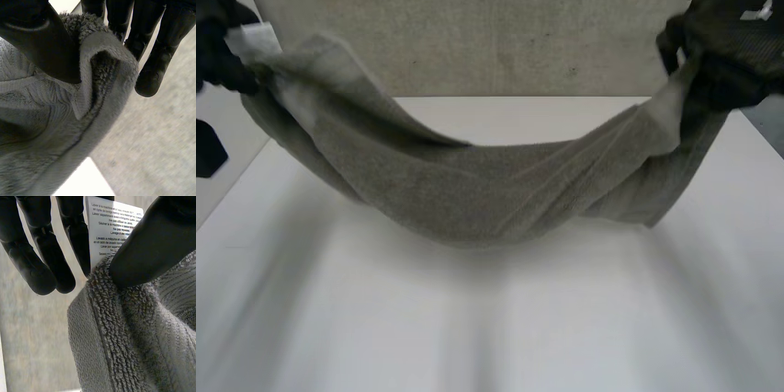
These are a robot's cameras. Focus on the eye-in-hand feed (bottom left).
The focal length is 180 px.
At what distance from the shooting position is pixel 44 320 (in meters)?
0.660

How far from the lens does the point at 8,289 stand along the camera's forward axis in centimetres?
64.9

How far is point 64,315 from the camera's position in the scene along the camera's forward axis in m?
0.667

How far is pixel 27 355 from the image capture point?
25.71 inches

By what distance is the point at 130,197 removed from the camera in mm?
713

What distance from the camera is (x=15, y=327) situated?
2.138ft

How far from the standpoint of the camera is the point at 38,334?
65.8cm

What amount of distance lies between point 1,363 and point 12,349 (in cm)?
5.7

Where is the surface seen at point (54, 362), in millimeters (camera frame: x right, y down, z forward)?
(-160, 256, 660)

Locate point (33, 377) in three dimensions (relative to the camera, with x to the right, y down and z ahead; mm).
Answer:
(-237, 308, 653)

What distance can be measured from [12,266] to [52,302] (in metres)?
0.198

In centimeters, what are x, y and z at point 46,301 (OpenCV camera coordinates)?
(-19.1, 2.6, 66.1)

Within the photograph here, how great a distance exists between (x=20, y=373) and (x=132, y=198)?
31.31 inches

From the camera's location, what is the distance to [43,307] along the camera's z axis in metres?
0.660

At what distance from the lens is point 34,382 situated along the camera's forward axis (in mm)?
652

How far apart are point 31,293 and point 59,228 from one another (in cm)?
25.9

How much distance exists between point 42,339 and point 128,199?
63.5cm

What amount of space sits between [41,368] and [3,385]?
131 mm
